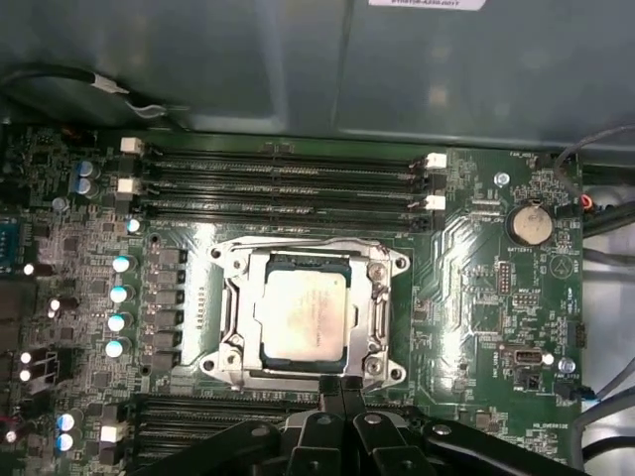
Need depth of the closed cpu cover at <378, 302> from the camera.
(A) 11.0 inches (B) 7.7 inches
B
How far does the camera sit from the spot at pixel <505, 271>?
(A) 8.0 inches (B) 3.0 inches (C) 4.9 inches
A
Tell me the distance from the camera to the spot at pixel <55, 439>.
(A) 22.0 inches (B) 4.4 inches (C) 7.6 inches (D) 12.9 inches
C
So how far away from us is the spot at pixel <28, 446> in this picture?
(A) 7.6 inches (B) 11.3 inches
A
Tell me how far it is between the spot at pixel <55, 439> and the spot at pixel <326, 381>.
(A) 5.8 inches (B) 2.7 inches (C) 1.3 inches
A
Judging from the image, how far is the closed cpu cover at <378, 302> from the spot at pixel <239, 220>?
(A) 3.2 inches (B) 6.0 inches (C) 11.2 inches (D) 20.9 inches
A
Along the viewing direction, how far away is the spot at pixel <603, 179>?
(A) 8.7 inches (B) 4.2 inches (C) 17.9 inches
A
hey which is further back, the spot at pixel <177, 244> or the spot at pixel <326, 381>
(A) the spot at pixel <177, 244> (B) the spot at pixel <326, 381>
A
